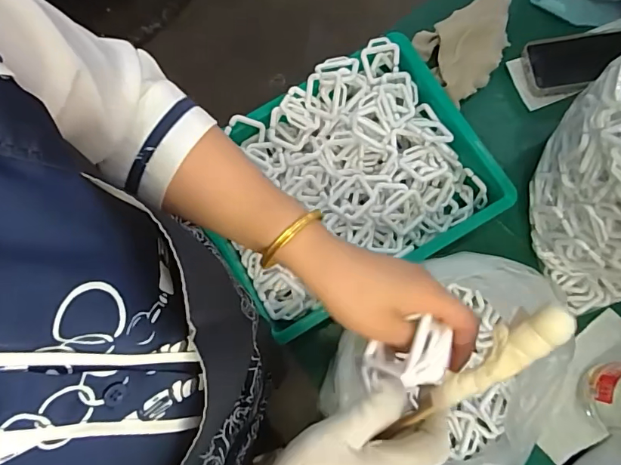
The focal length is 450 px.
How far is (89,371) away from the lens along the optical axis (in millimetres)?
208

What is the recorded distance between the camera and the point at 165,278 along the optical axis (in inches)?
9.68

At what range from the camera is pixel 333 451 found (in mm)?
284

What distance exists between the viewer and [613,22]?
2.186ft

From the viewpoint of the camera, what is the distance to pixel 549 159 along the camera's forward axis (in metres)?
0.535

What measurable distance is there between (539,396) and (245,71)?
1.399 meters

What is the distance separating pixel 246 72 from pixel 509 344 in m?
1.478

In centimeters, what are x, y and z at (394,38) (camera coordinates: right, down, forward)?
(10.8, -24.9, 58.2)

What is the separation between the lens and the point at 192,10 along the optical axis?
1553 millimetres

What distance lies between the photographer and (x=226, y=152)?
1.124 ft

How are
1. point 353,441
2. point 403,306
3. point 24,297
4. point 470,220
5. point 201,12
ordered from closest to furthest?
point 24,297, point 353,441, point 403,306, point 470,220, point 201,12

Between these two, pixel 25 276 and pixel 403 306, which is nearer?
pixel 25 276

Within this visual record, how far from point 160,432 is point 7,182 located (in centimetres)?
14.0

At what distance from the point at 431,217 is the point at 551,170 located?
14.8 cm

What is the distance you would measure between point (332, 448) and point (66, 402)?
0.160 metres

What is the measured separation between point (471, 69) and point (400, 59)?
0.105 metres

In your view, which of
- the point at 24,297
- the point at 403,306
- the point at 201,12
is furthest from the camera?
the point at 201,12

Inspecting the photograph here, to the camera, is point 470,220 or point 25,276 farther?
point 470,220

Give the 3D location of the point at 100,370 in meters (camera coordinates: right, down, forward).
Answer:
(-0.098, 0.064, 0.212)

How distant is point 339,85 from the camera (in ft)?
1.770

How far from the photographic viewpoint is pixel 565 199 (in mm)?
508

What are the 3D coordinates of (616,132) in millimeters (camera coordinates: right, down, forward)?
(283, -93, 419)

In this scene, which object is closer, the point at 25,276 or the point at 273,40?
the point at 25,276
